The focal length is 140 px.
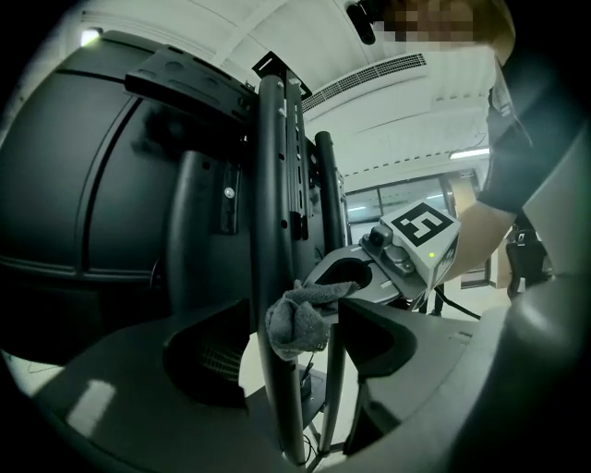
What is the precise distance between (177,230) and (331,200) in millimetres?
311

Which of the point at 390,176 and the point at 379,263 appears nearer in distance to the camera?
the point at 379,263

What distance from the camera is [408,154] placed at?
2.26 m

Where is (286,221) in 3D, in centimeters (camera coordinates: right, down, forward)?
(-1.0, -1.3, 16.5)

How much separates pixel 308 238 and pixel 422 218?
0.926ft

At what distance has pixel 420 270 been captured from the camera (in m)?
0.11

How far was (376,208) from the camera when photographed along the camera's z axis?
3.34 m

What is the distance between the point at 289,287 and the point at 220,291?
11.2 cm

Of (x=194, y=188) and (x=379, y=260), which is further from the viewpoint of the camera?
(x=194, y=188)

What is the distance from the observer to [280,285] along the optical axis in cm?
14.9

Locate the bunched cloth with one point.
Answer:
(296, 318)

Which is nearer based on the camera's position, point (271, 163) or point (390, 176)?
point (271, 163)

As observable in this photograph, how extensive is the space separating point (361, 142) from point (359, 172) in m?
1.19

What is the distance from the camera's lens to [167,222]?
0.492 feet

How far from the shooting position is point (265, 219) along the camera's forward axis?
0.505ft

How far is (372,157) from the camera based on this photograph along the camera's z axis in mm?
2541

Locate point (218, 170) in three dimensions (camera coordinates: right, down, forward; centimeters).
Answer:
(-12.4, -10.1, 19.9)

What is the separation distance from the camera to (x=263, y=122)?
0.17 metres
